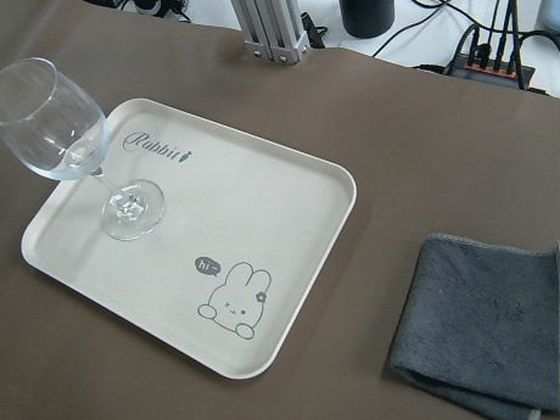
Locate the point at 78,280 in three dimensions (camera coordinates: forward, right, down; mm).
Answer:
(558, -201, 70)

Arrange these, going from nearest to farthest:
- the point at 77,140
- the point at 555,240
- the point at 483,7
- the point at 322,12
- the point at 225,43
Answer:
the point at 77,140 → the point at 555,240 → the point at 225,43 → the point at 483,7 → the point at 322,12

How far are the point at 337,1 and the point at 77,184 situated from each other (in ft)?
1.466

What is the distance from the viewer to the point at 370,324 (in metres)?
0.478

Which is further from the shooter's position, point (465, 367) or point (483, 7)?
point (483, 7)

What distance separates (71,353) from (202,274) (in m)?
0.143

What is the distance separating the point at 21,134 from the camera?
0.411 meters

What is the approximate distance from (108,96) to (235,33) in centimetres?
17.0

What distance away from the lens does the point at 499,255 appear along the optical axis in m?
0.473

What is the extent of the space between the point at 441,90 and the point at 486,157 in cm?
8.8

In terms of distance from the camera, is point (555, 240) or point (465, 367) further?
point (555, 240)

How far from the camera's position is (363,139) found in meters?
0.562

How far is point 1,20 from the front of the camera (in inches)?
30.98

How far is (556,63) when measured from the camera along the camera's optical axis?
2.182ft

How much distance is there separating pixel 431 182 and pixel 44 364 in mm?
400

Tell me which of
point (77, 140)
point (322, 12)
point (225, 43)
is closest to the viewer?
point (77, 140)

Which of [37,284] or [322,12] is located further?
[322,12]

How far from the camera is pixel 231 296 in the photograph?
0.515 m

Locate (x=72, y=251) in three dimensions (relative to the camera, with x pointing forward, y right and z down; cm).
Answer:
(57.6, -21.4, 4.3)

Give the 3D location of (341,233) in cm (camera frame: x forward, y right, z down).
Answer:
(52.1, 5.7, 2.1)

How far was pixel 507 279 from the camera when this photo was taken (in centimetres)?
46.1

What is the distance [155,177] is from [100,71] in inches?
7.54

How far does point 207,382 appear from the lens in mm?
485
